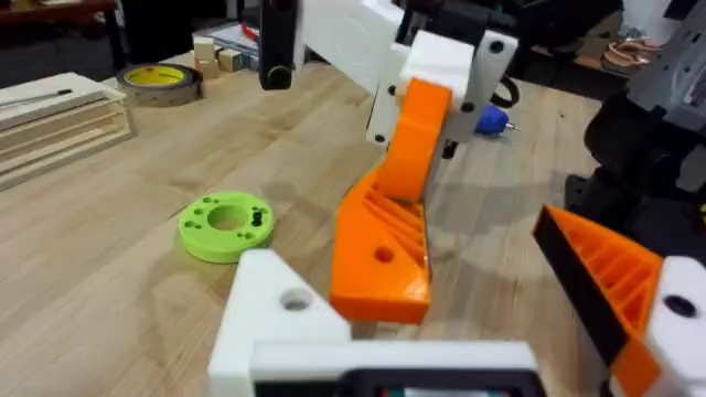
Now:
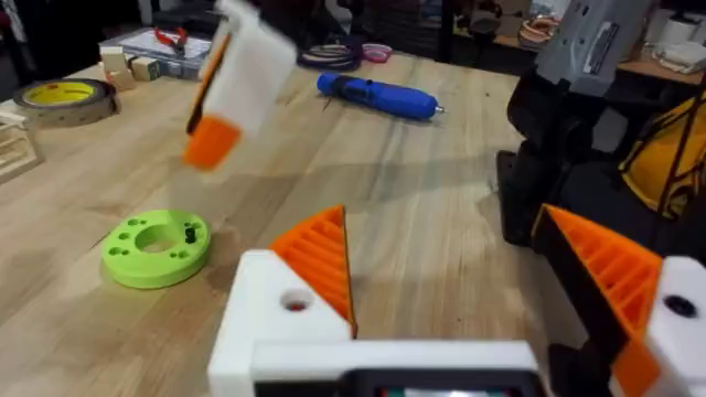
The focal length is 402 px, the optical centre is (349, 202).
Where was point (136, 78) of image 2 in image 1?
[221, 68]
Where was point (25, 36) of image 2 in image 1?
[124, 22]
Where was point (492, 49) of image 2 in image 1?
[570, 69]
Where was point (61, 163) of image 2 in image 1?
[149, 139]
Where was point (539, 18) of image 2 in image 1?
[628, 41]
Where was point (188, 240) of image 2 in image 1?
[254, 223]
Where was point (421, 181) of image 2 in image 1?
[483, 196]
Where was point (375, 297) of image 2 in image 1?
hidden
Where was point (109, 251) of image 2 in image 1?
[185, 224]
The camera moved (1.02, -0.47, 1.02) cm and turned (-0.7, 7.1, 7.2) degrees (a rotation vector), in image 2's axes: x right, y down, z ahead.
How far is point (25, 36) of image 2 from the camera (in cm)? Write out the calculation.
Match in image 1: (124, 22)
Lens distortion: small
Corrected for the turn = (124, 22) rotated by (0.7, -7.1, -7.2) degrees = (28, 36)
Shift in x = 28 - 25 = 3 px, too small to triangulate
Estimated depth: about 218.1 cm
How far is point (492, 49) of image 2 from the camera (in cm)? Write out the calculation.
Match in image 1: (570, 69)
Lens distortion: small
Corrected for the turn = (570, 69) rotated by (0.7, -7.1, -7.2) degrees = (493, 49)
Shift in x = 493 - 492 = 1 px, too small to triangulate
Estimated depth: about 159.4 cm
